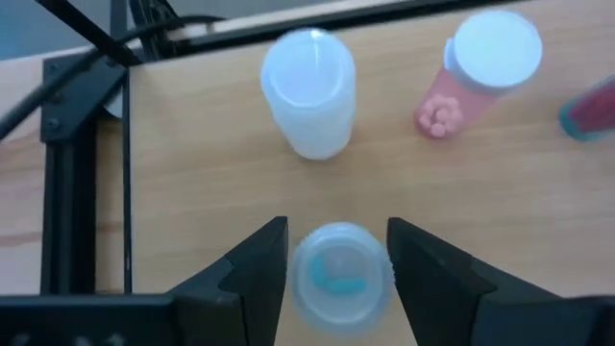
nearer item, the blue-teal medicine bottle at x=338, y=277 vs the spot at x=332, y=143: the blue-teal medicine bottle at x=338, y=277
foreground pick, the spot at x=165, y=226 vs the pink bottle at x=476, y=72: the pink bottle at x=476, y=72
real distance the pink bottle at x=476, y=72 to the blue-teal medicine bottle at x=338, y=277: 7.5 cm
true distance the white bottle at x=309, y=91 to the light-wood shelf at x=192, y=173: 9.2 cm
range to the light-wood shelf at x=192, y=173: 16.5 cm
the white bottle at x=309, y=91 camera distance: 10.1 cm
the spot at x=206, y=85 depth: 17.3 cm
